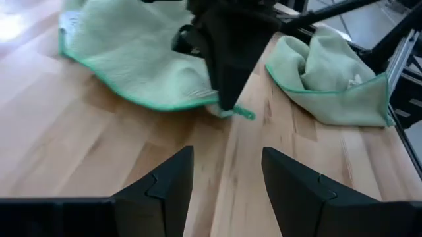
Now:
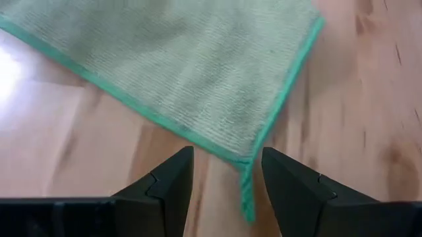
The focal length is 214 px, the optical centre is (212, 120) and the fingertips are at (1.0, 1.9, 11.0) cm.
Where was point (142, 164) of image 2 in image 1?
[140, 170]
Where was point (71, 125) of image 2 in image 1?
[99, 134]
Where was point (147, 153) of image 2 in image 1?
[144, 161]
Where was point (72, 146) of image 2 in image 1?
[98, 145]
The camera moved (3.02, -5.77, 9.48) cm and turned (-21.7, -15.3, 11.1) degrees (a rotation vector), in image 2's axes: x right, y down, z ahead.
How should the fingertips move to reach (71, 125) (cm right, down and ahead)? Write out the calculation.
Match in image 1: (99, 134)
Lens distortion: small
With the camera's turn undone = (99, 134) rotated by (21.7, 15.3, -11.1) degrees = (159, 69)
Shift in x = 159 − 71 = 88 px
Pixels from centre = 159 − 212 = -53 px
Depth = (focal length × move right − pixels from centre × move ahead) / shift = (214 × 3.02 − (-53) × 9.48) / 88 = (646.28 − (-502.44)) / 88 = 1148.72 / 88 = 13.1 cm
Right of the camera = (x − centre x) × depth / focal length = (71 − 212) × 13.1 / 214 = -8.6 cm
Down from the camera = (y − centre y) × depth / focal length = (125 − 120) × 13.1 / 214 = 0.3 cm
From the fingertips = (right, down, depth) − fingertips = (-8.6, 0.3, 13.1) − (1.0, 1.9, 11.0) = (-9.6, -1.6, 2.1) cm
Between the fingers? no
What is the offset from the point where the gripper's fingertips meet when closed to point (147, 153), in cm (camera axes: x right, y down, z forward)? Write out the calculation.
Match in image 1: (144, 161)
Lens distortion: small
With the camera's turn undone = (144, 161) rotated by (21.7, 15.3, -11.1) degrees = (205, 85)
Shift in y = 85 − 153 = -68 px
Pixels from centre = 85 − 120 = -35 px
Depth = (focal length × move down − pixels from centre × move ahead) / shift = (214 × (-5.77) − (-35) × 9.48) / (-68) = (-1234.78 − (-331.8)) / (-68) = -902.98 / (-68) = 13.3 cm
Right of the camera = (x − centre x) × depth / focal length = (147 − 212) × 13.3 / 214 = -4.0 cm
Down from the camera = (y − centre y) × depth / focal length = (153 − 120) × 13.3 / 214 = 2.1 cm
From the fingertips = (right, down, depth) − fingertips = (-4.0, 2.1, 13.3) − (1.0, 1.9, 11.0) = (-5.0, 0.2, 2.3) cm
Between the fingers? no
